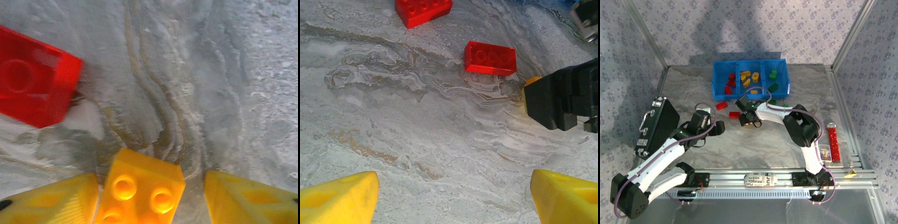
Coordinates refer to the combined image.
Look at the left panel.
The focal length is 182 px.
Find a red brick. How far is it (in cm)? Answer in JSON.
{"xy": [32, 89], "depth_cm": 7.1}
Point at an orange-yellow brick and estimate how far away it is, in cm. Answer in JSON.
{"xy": [139, 186], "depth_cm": 7.4}
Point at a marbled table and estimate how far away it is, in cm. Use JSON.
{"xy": [223, 70], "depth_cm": 8.8}
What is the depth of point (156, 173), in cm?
7.4
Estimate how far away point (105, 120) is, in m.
0.09
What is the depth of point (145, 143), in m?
0.09
